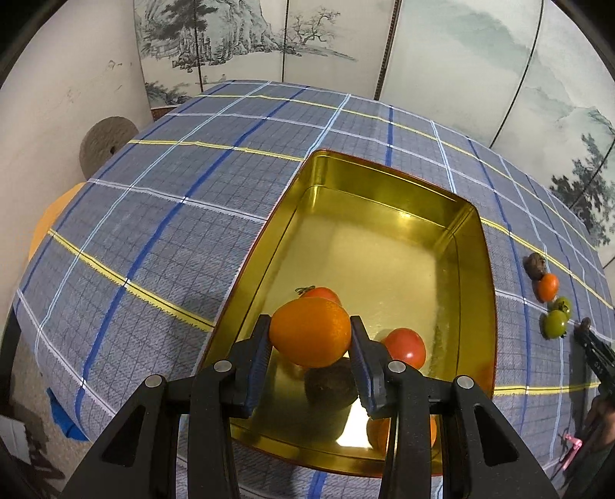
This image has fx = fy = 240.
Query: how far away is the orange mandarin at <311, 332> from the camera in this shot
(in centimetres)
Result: 9.6 cm from the camera.
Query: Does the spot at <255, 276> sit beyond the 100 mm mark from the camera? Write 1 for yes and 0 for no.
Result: 1
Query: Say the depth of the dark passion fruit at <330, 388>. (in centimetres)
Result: It's about 12.4 cm away.
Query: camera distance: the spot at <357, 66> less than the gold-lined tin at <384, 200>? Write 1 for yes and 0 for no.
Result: 0
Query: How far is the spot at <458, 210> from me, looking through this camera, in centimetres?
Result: Maybe 20.5 cm.
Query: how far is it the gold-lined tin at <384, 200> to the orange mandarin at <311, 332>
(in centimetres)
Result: 18.3 cm or so.
